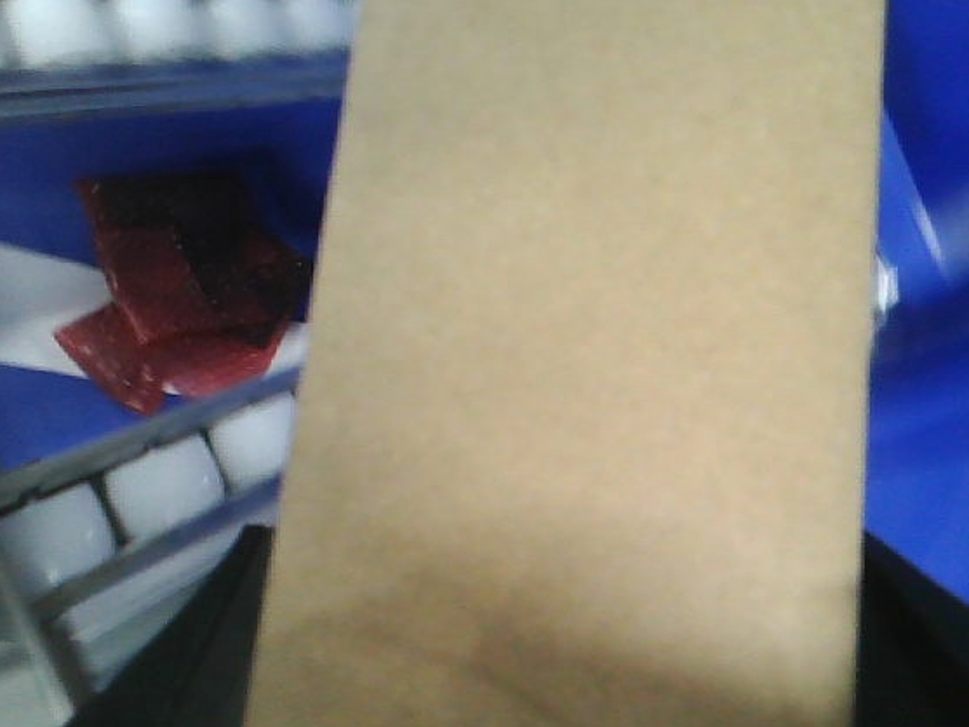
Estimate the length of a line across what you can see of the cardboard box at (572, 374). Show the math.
True span ≈ 5.7 cm
Edge pixels: (308, 361), (866, 389)
Span in pixels = √((866 − 308)² + (389 − 361)²) = 559 px
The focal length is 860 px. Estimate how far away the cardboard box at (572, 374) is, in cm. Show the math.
Distance = focal length × true span / span in pixels = 860 × 5.7 / 559 = 8.8 cm
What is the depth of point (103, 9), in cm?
29.2
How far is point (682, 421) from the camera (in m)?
0.085
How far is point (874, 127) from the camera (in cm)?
9.0
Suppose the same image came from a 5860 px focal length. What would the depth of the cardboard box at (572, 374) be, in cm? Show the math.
Distance = focal length × true span / span in pixels = 5860 × 5.7 / 559 = 59.8 cm
